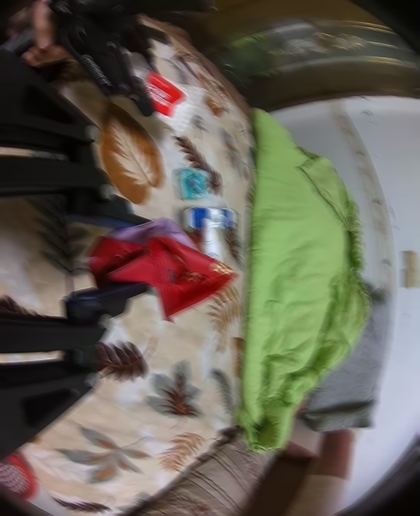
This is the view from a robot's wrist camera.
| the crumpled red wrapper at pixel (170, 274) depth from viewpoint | 0.119 metres. |
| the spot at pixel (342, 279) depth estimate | 0.643 metres. |
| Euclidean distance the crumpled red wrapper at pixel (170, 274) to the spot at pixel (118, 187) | 0.167 metres. |
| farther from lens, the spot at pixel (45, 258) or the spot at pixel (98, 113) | The spot at pixel (98, 113). |
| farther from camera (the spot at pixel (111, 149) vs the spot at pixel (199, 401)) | The spot at pixel (199, 401). |
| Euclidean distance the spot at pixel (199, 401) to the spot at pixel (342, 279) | 0.694 metres. |
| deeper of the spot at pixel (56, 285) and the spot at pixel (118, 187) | The spot at pixel (118, 187). |
